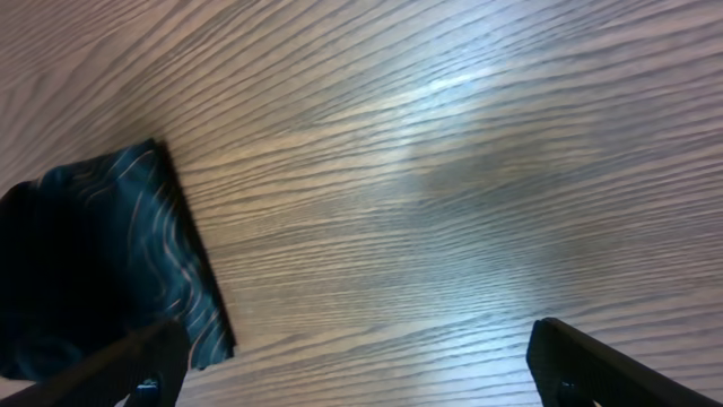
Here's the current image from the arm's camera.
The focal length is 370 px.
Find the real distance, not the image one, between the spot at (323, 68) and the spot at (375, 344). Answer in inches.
8.4 inches

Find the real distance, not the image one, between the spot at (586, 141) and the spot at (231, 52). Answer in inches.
9.7 inches

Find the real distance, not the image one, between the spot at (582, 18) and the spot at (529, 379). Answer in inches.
9.3 inches

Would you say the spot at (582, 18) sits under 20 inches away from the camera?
Yep

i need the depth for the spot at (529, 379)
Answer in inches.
10.3 inches

